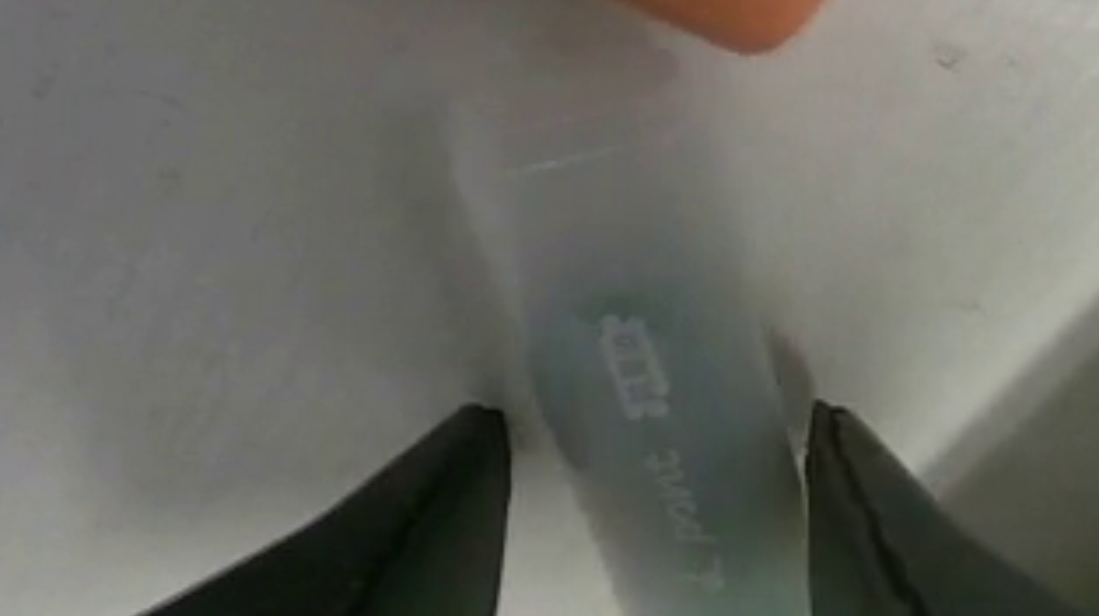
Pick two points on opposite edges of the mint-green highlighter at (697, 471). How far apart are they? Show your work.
Actual size ≈ 2.4 cm
Endpoints: (583, 509), (790, 441)
Size in the image = √((790 − 583)² + (509 − 441)²) = 218 px
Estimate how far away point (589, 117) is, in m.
0.129
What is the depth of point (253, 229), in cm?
13.1
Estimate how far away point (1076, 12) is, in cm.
13.0
